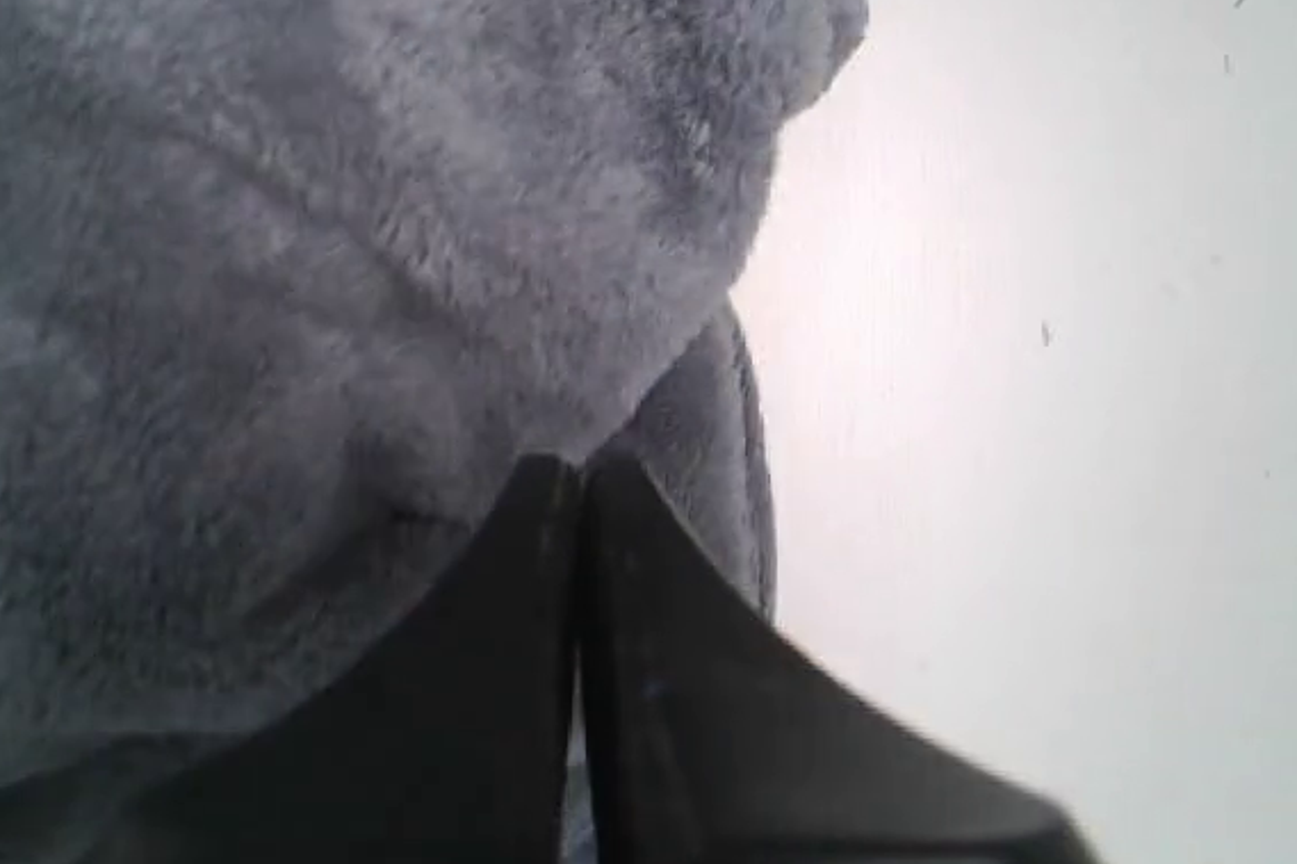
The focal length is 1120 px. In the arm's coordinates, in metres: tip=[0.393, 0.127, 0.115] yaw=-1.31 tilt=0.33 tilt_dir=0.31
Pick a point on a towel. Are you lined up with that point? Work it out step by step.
Towel: at (306, 133)
Where the gripper would land: (572, 419)
Offset right in the image ≈ -0.040 m
Offset up in the image ≈ 0.053 m
Image right, in the arm's axes = (cos(yaw), sin(yaw)) = (cos(-1.31), sin(-1.31)) = (0.258, -0.966)
Image up, in the arm's axes = (-sin(yaw), cos(yaw)) = (0.966, 0.258)
Move = offset right × image right + offset up × image up = -0.040 × (0.258, -0.966) + 0.053 × (0.966, 0.258) = (0.041, 0.052) m
Target = tip + move = (0.393, 0.127) + (0.041, 0.052) = (0.434, 0.179) m
Length of the move = √(0.041² + 0.052²) = 0.066 m
Lined up (within 0.02 m)? 0.066 ≥ 0.02, so no
